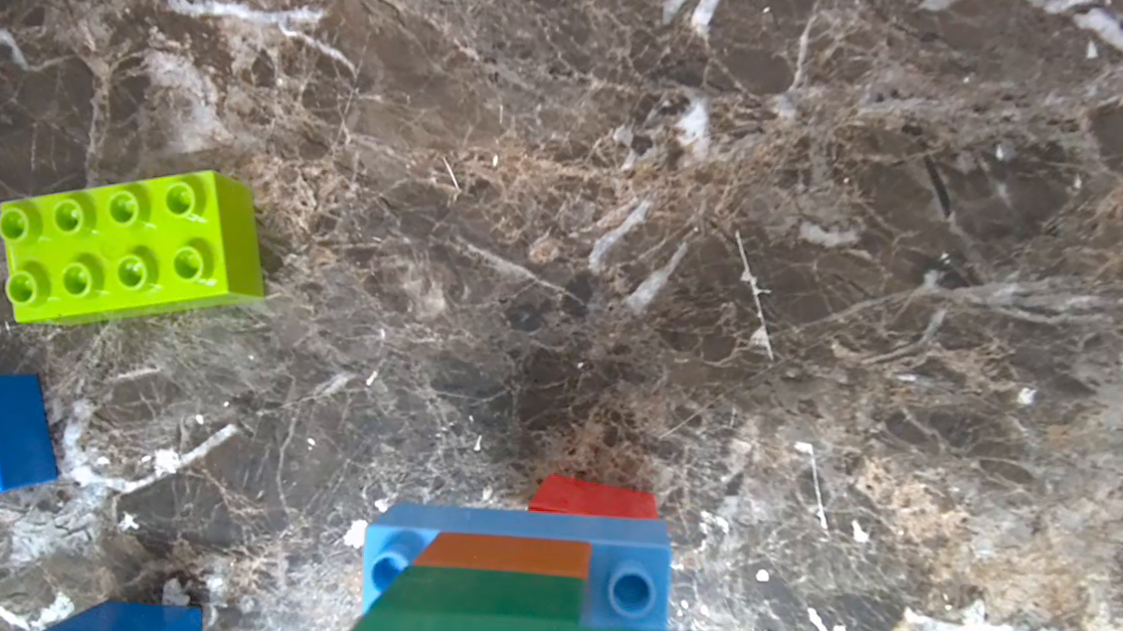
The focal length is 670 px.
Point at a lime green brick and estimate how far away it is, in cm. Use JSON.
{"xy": [141, 247], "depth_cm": 18.4}
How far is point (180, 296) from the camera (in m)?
0.184
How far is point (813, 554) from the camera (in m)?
0.193
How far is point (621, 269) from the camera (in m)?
0.193
